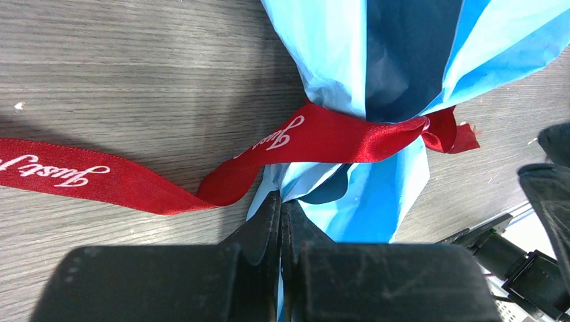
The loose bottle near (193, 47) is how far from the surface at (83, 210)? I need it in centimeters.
not found

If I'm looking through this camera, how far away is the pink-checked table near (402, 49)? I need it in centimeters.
can't see any pink-checked table

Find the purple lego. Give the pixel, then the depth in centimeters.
not visible

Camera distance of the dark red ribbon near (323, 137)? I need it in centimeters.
11.6

